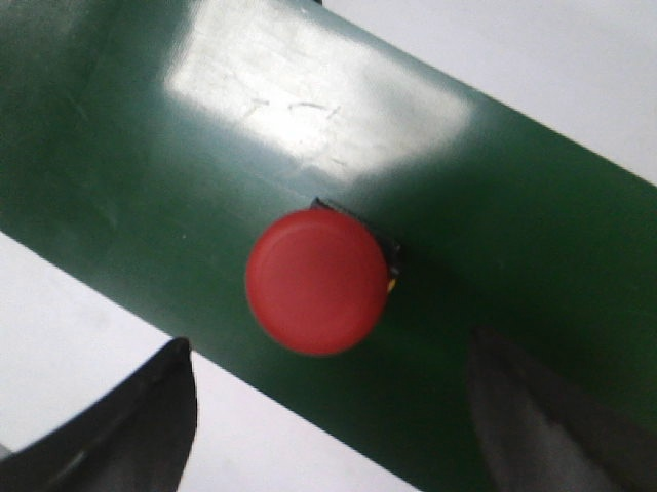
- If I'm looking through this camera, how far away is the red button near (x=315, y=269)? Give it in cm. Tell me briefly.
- Relative to the camera, the red button near (x=315, y=269) sits at a depth of 13.0 cm.
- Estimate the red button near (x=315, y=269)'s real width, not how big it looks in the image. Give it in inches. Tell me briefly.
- Side to side, the width of the red button near (x=315, y=269) is about 1.5 in.
